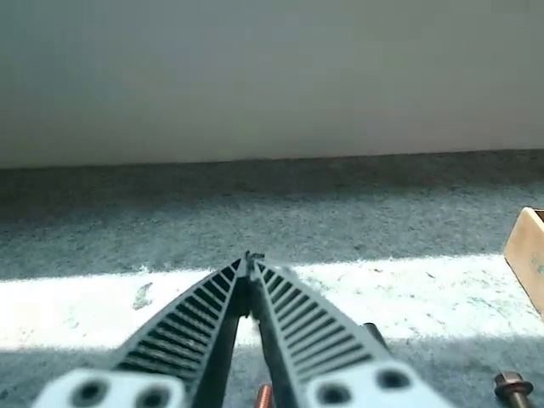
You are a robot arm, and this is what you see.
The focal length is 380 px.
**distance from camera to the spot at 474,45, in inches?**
Somewhere near 16.9in.

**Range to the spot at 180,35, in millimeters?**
Roughly 399mm.

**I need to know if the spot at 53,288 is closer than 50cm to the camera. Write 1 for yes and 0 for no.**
1

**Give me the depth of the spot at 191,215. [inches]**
Roughly 15.1in from the viewpoint.

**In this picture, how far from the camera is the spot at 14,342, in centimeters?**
Somewhere near 26.0cm.

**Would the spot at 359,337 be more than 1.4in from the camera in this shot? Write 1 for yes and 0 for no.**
1

